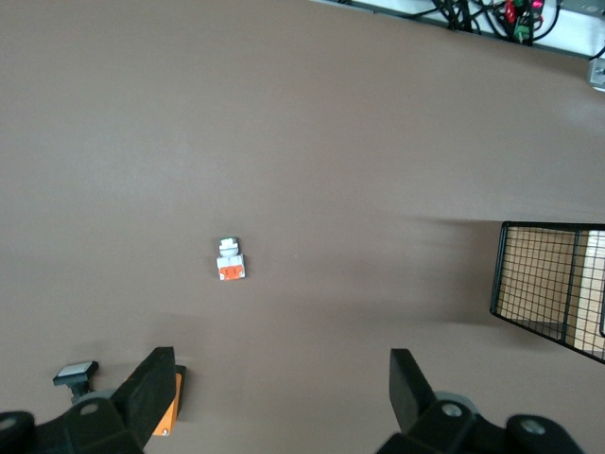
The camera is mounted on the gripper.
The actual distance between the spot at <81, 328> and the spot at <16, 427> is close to 54.5 cm.
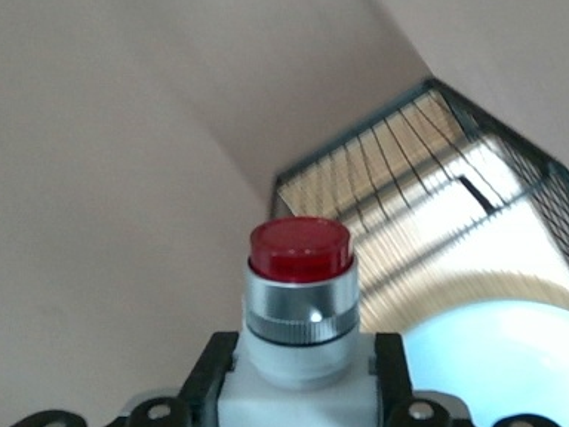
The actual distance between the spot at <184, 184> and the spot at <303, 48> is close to 15.2 cm.
